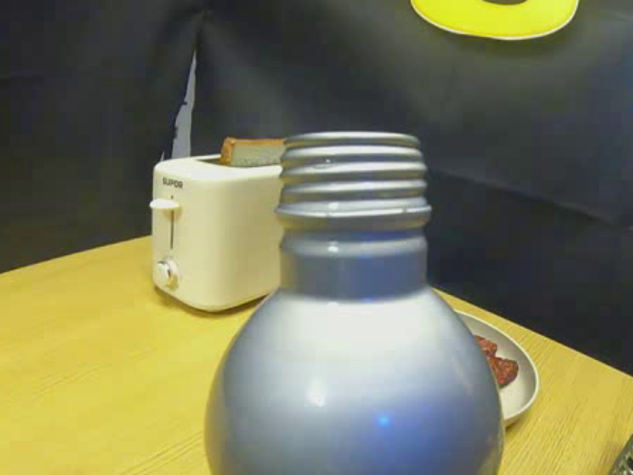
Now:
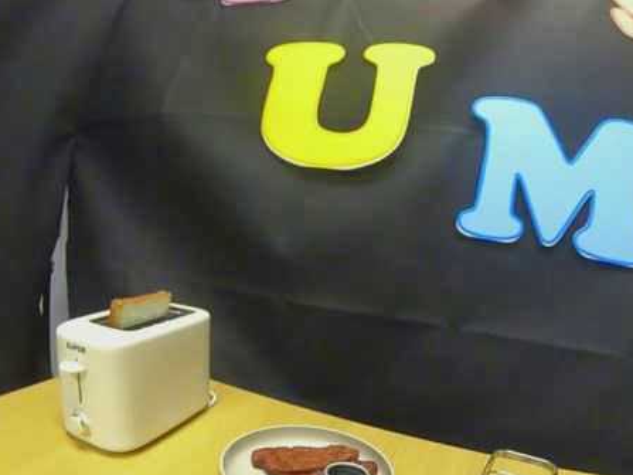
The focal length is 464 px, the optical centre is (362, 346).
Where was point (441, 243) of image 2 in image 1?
[615, 130]
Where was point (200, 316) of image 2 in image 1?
hidden
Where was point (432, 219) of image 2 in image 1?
[606, 103]
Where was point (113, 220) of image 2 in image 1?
[245, 84]
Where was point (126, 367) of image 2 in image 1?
[228, 209]
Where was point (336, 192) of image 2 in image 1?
[495, 63]
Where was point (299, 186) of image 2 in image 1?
[453, 54]
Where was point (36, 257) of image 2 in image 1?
[158, 121]
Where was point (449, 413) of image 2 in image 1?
[603, 328]
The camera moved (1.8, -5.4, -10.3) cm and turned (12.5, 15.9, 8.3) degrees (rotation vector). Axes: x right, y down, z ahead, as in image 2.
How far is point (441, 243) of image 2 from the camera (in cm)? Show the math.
Same point in image 1: (615, 130)
Lens distortion: too large to triangulate
Estimated depth ~ 68.5 cm
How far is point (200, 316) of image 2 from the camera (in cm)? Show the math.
Same point in image 1: hidden, so can't triangulate
Estimated depth ~ 61.8 cm
